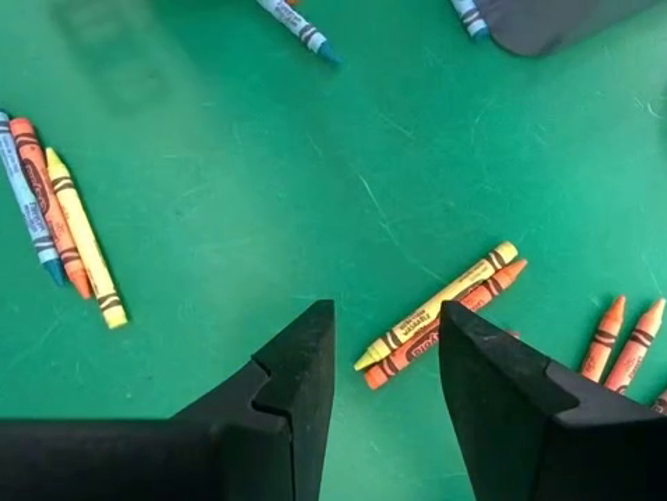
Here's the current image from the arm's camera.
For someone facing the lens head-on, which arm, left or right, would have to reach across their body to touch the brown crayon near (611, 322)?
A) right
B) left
A) right

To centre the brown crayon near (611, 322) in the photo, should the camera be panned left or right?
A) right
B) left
A) right

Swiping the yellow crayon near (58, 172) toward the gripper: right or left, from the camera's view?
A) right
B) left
A) right

